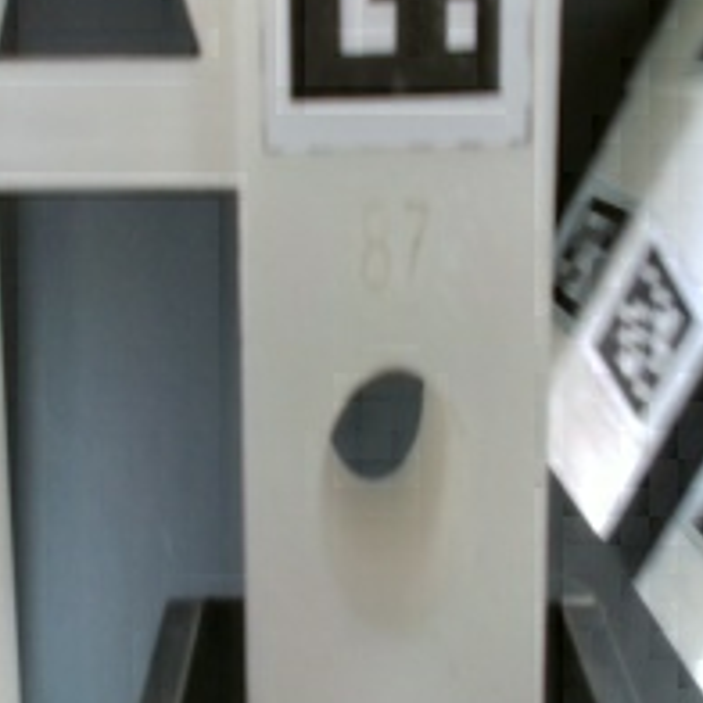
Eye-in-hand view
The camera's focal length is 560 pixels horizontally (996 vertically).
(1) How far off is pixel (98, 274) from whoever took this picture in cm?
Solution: 16.7
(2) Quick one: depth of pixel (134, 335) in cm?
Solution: 17.0
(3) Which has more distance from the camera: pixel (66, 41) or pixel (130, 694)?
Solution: pixel (130, 694)
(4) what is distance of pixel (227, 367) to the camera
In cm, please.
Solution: 17.3
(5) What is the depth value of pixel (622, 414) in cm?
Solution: 14.9
